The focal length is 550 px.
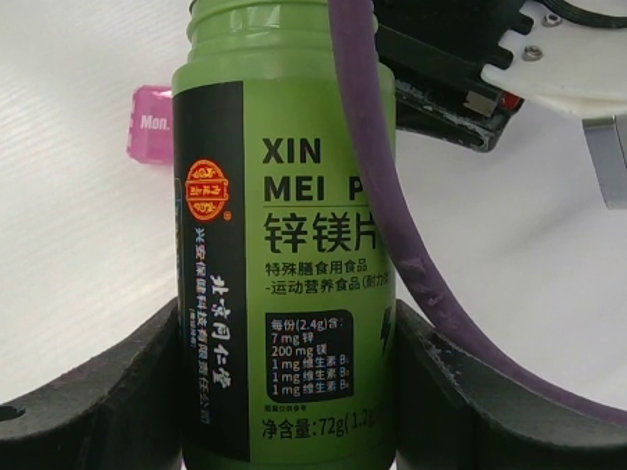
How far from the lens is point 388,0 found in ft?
0.550

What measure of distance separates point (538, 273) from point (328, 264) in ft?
0.758

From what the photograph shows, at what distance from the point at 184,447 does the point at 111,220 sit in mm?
205

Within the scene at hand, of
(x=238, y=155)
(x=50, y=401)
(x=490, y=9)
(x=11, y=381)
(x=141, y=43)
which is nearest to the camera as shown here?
(x=50, y=401)

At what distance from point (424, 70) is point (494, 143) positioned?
0.128 feet

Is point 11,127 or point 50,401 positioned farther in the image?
point 11,127

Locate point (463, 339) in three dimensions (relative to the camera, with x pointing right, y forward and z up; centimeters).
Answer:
(3.2, 11.6, -2.2)

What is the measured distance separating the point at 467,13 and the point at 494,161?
14.8cm

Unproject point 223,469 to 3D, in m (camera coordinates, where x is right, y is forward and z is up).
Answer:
(-0.018, 0.105, -0.046)

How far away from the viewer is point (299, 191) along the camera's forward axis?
10.0 cm

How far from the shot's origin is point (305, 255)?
10.1cm

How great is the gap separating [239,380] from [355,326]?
24mm

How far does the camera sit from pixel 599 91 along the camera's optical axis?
0.518 feet

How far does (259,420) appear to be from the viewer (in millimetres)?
102

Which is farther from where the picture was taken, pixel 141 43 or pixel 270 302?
pixel 141 43

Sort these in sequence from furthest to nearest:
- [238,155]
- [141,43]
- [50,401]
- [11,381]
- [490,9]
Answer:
[141,43] → [11,381] → [490,9] → [238,155] → [50,401]

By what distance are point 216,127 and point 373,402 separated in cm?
6.2

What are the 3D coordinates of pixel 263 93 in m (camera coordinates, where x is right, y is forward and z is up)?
(-0.009, 0.099, 0.026)

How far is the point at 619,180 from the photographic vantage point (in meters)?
0.176

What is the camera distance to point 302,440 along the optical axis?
10.3 cm

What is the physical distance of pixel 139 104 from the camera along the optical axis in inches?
10.92

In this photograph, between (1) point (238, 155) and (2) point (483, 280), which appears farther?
(2) point (483, 280)

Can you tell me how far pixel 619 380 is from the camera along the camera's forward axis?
0.294 meters
